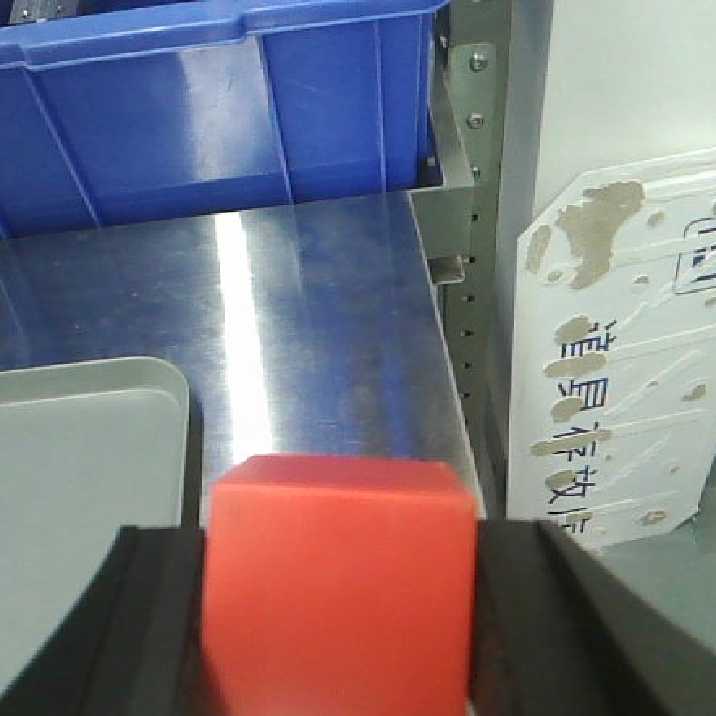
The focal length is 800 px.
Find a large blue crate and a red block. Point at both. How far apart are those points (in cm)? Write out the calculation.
Large blue crate: pixel (128, 112), depth ≈ 48.4 cm
Red block: pixel (340, 558), depth ≈ 9.6 cm
Difference in the image plane ≈ 21.2 cm
Depth difference = 48.4 - 9.6 = 38.8 cm
Straight-line distance = √(difference in the image plane² + depth difference²) = √(21.2² + 38.8²) = 44.2 cm
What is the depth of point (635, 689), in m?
0.075
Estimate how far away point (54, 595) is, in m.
0.351
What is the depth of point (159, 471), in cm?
38.9
